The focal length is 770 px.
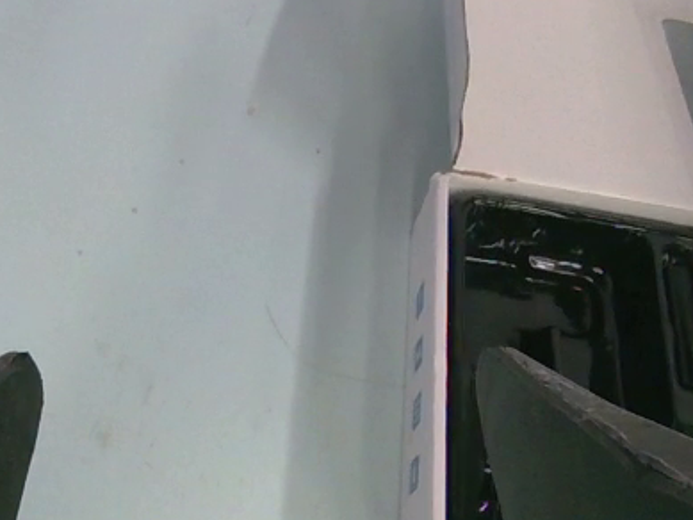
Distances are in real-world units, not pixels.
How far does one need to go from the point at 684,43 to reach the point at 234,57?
0.930ft

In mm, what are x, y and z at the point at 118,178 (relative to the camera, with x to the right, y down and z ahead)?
(-131, -46, 427)

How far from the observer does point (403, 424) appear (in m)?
0.380

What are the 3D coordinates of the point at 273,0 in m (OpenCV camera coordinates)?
(-0.051, -0.175, 0.519)

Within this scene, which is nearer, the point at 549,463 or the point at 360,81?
the point at 549,463

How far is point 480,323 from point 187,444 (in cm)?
15.3

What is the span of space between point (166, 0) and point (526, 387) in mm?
447

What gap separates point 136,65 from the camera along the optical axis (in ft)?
1.544

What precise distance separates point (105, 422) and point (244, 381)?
0.233ft

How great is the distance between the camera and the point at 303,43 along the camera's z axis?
506 millimetres

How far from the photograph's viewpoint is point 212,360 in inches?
15.15

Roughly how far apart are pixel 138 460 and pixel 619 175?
0.285 meters

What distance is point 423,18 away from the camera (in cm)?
53.8

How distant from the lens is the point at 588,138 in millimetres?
430

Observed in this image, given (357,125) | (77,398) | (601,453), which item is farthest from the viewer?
(357,125)

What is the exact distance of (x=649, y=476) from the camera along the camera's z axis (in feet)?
0.292

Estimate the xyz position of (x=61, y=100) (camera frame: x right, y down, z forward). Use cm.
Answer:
(-17.2, -9.6, 44.7)

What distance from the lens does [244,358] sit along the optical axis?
0.388m

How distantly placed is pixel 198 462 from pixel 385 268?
0.489 feet

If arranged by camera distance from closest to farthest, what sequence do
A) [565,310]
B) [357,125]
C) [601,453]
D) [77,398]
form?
[601,453] < [77,398] < [565,310] < [357,125]

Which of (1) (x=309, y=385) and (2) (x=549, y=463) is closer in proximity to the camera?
(2) (x=549, y=463)

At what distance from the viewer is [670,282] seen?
1.325 feet

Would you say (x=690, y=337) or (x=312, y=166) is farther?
(x=312, y=166)
